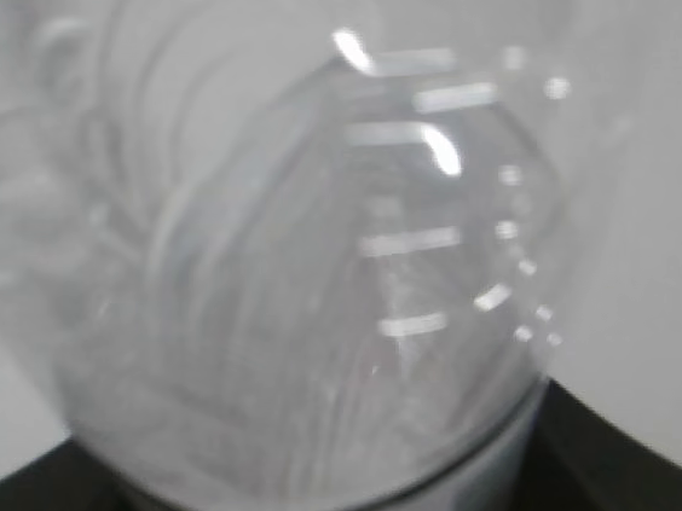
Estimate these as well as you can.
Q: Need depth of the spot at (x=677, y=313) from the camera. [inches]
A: 10.3
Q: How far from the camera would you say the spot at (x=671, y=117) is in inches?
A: 11.8
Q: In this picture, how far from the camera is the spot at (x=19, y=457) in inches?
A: 13.0
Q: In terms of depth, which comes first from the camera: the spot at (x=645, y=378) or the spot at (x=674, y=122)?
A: spot at (x=645, y=378)
